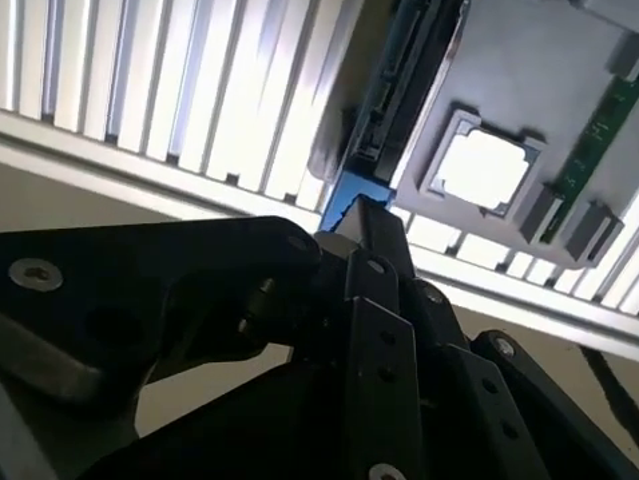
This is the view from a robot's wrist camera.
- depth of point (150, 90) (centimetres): 33.3
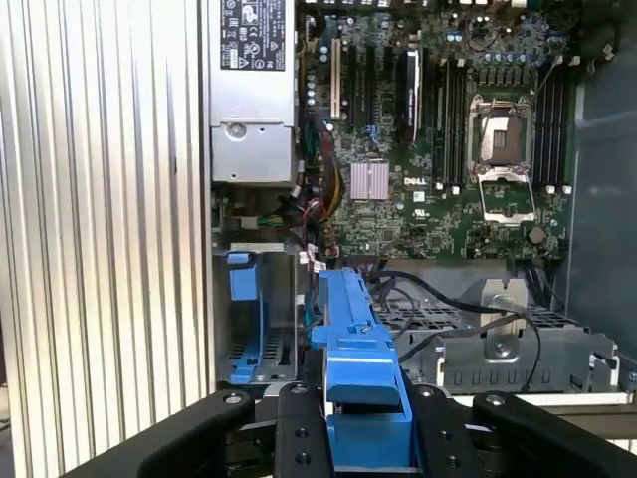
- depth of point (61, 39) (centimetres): 45.2
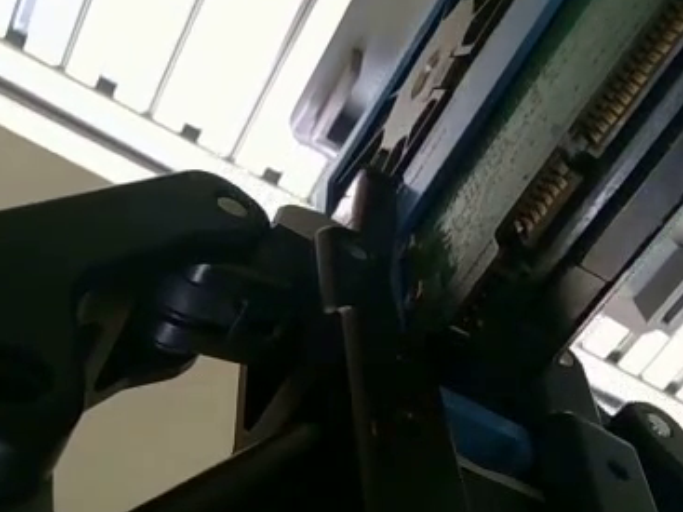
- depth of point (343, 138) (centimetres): 32.0
